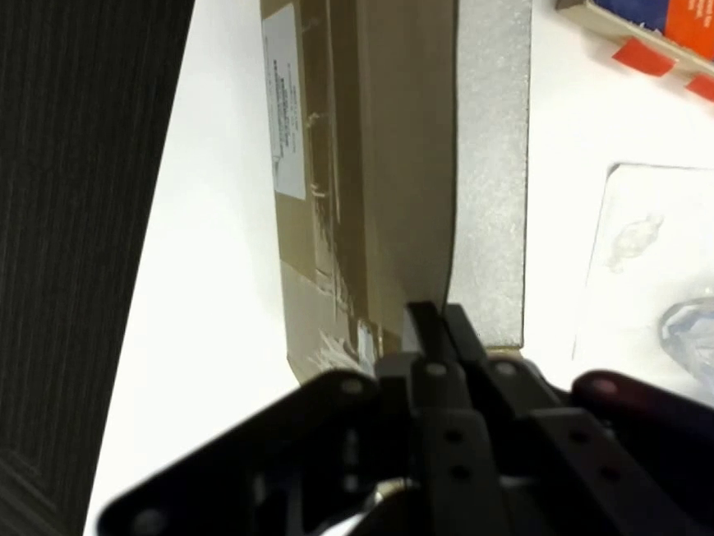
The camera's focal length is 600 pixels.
Judging by depth only, is the surface at (54, 515) nearer to the viewer than the surface at (535, 290)? Answer yes or no. No
Please identify which of the surface at (662, 48) and the surface at (145, 203) is nearest the camera. The surface at (662, 48)
depth of the surface at (54, 82)
Roughly is fine. About 110 centimeters
please estimate depth for the surface at (54, 4)
Roughly is fine. About 107 centimeters
Say how far the surface at (54, 515) is from the surface at (54, 82). Roughly is fine. About 99 centimeters
Say the depth of the surface at (624, 488). Roughly is fine. About 9 centimeters
